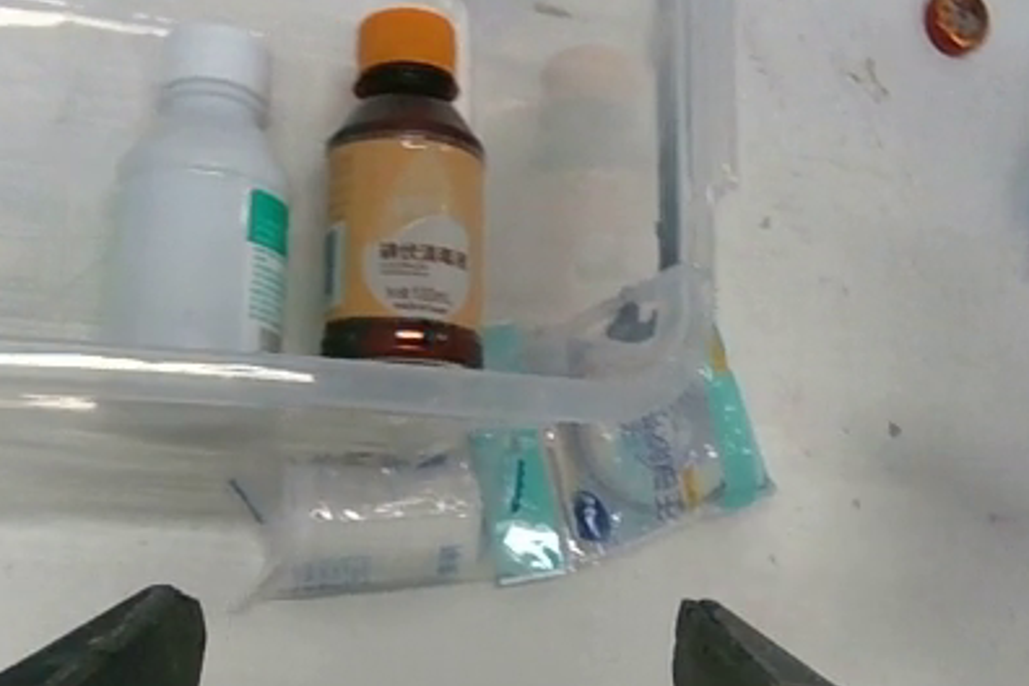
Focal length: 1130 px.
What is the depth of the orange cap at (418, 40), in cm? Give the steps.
True size ≈ 2.7 cm
Opposite edges: (359, 40), (456, 40)
Size in pixels = 456 − 359 = 97 px
Distance = focal length × true size ÷ size in pixels = 1130 × 2.7 ÷ 97 = 31.5 cm
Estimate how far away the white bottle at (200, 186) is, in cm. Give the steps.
True size ≈ 4.2 cm
Opposite edges: (118, 183), (287, 191)
Size in pixels = √((287 − 118)² + (191 − 183)²) = 169 px
Distance = focal length × true size ÷ size in pixels = 1130 × 4.2 ÷ 169 = 28.1 cm
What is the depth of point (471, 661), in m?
0.34
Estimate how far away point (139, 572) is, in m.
0.31
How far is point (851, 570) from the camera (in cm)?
38.6
